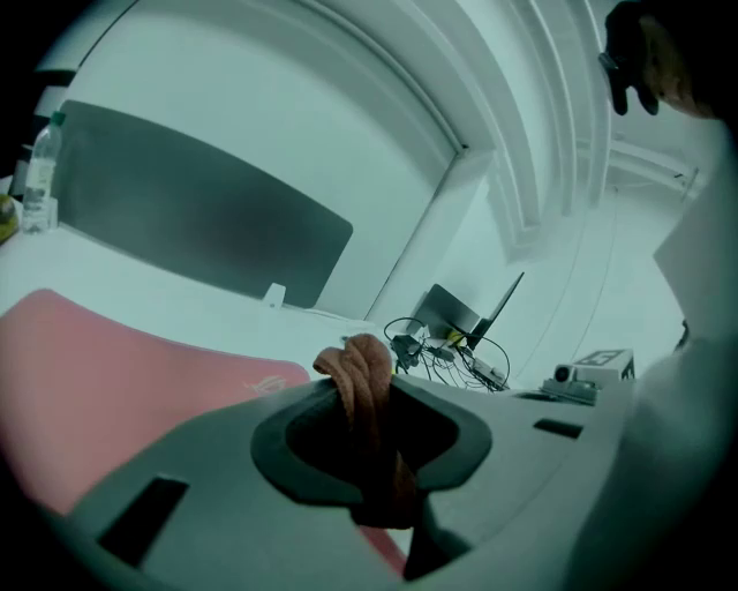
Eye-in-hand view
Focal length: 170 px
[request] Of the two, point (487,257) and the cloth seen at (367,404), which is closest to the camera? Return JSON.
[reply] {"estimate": "cloth seen at (367,404)"}
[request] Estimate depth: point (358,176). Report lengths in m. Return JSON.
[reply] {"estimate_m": 0.588}
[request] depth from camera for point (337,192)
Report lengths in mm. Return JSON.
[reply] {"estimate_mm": 580}
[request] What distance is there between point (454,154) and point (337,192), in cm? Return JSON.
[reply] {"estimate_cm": 74.1}
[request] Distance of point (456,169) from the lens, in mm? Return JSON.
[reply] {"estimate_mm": 772}
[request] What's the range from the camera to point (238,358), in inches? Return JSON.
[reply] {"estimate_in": 7.9}
